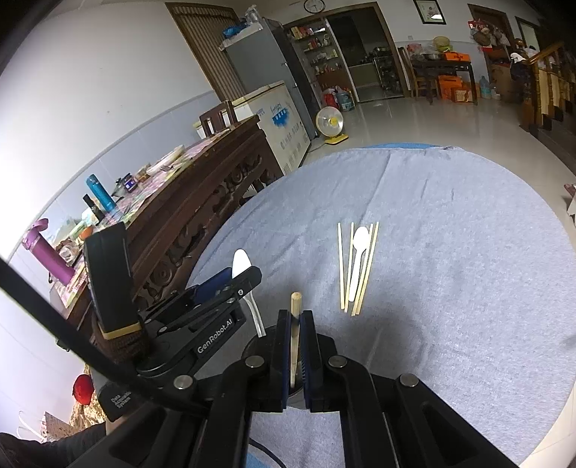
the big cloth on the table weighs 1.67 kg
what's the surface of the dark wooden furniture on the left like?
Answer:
it's covered in ornate carved openwork with curling shapes.
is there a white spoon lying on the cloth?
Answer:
yes, there is
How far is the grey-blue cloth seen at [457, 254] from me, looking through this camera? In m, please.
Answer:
around 0.296 metres
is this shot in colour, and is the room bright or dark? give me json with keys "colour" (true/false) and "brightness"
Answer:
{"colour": true, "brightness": "bright"}
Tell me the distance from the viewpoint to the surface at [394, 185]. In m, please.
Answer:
around 0.486 metres
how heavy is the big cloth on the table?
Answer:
the big cloth weighs 1.67 kg.
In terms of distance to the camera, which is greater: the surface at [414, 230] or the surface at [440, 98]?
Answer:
the surface at [440, 98]
